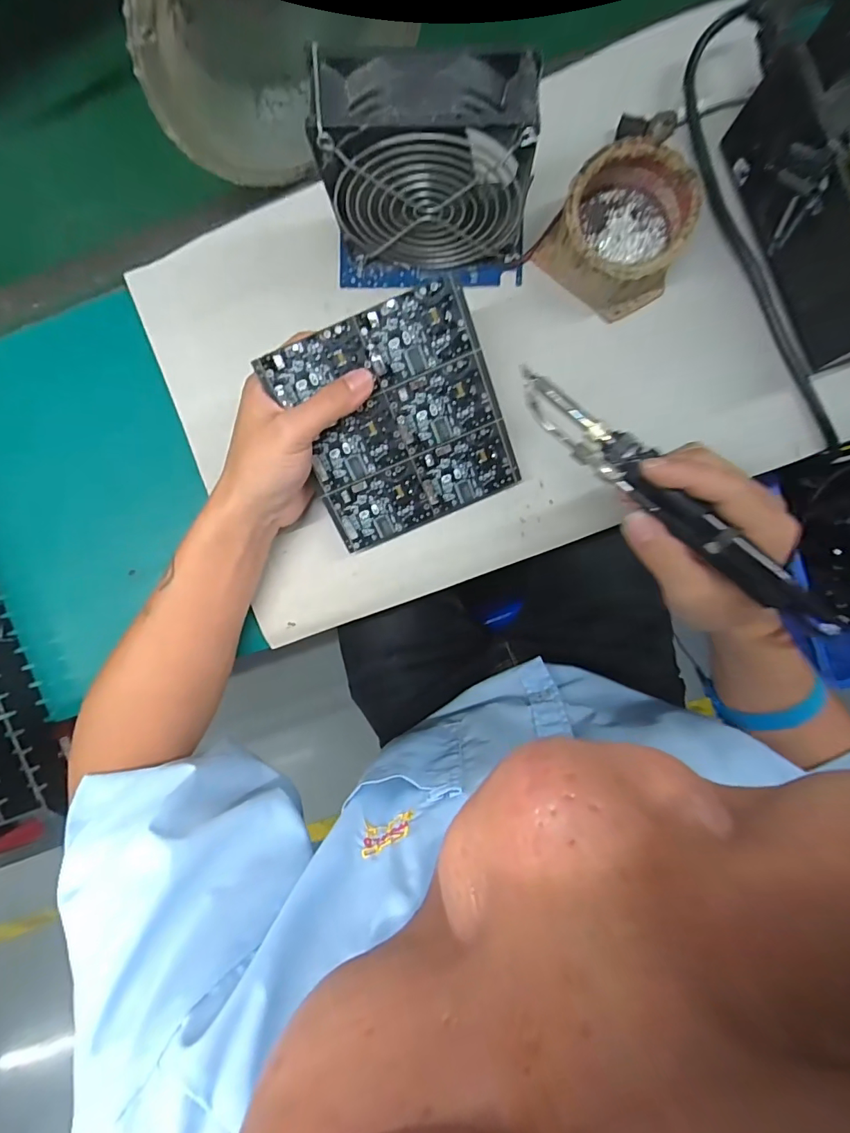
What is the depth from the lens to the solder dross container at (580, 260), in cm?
33.0
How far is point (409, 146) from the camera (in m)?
0.275
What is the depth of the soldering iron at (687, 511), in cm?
26.6
